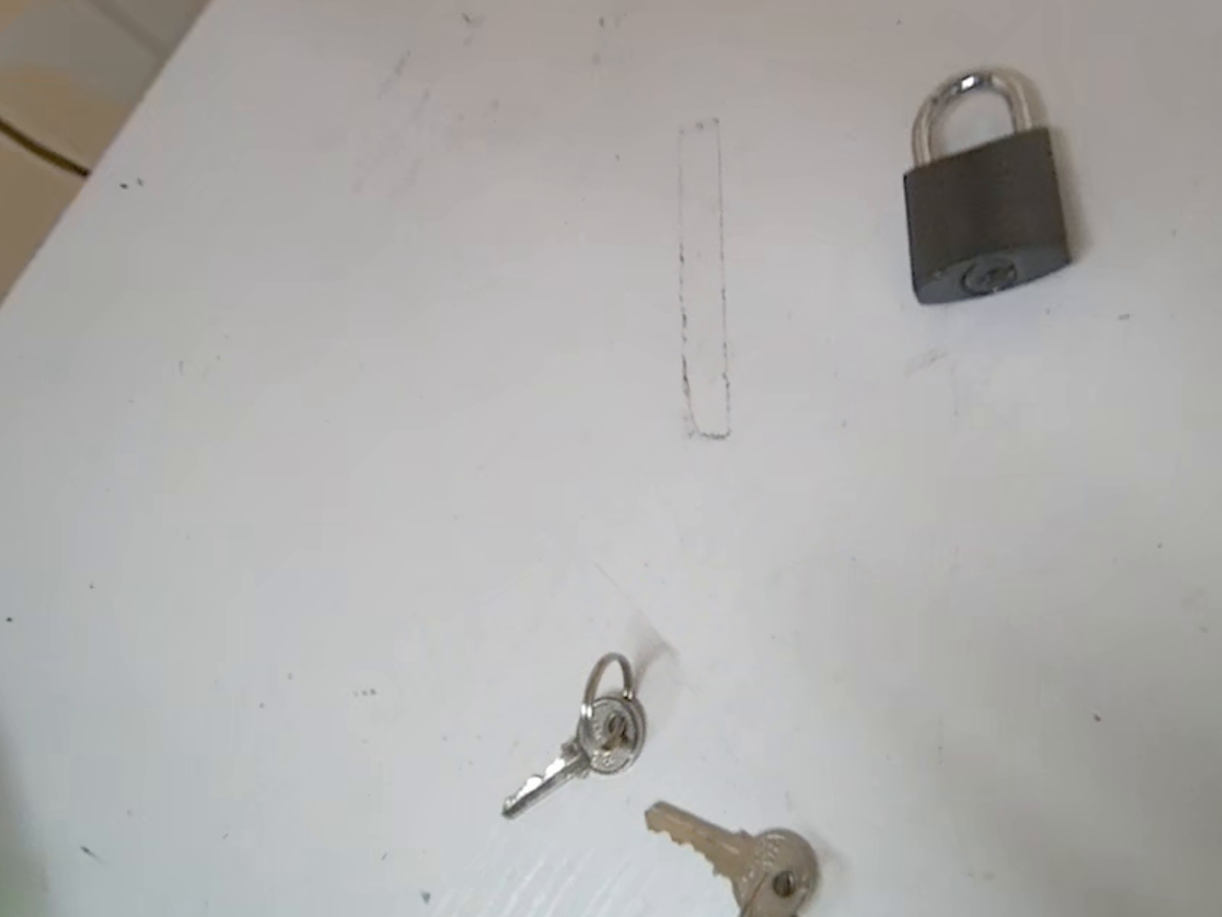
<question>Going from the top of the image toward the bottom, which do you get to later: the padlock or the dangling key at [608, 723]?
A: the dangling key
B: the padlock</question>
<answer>A</answer>
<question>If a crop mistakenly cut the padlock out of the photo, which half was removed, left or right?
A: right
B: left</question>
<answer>A</answer>
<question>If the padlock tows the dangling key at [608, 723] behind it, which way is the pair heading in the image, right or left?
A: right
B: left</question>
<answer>A</answer>
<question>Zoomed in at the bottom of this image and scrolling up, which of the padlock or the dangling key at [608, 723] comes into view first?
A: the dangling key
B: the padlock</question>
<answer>A</answer>
